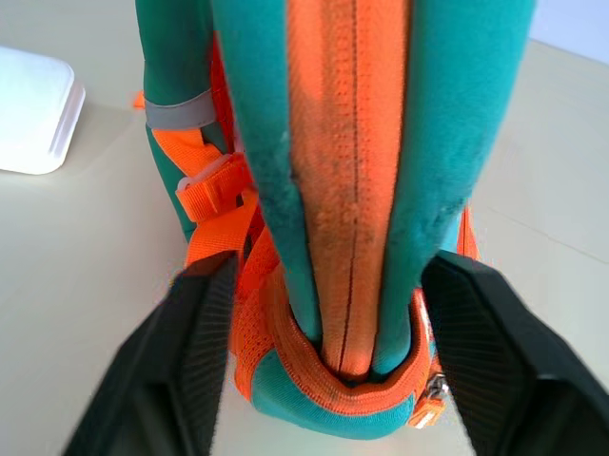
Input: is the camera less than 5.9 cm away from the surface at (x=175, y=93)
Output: no
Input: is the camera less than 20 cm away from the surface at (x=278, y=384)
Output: yes
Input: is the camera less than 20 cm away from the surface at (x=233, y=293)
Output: yes
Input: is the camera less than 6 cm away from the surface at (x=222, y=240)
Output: no
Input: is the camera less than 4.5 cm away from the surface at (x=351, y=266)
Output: no
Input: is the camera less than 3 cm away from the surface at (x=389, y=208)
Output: no
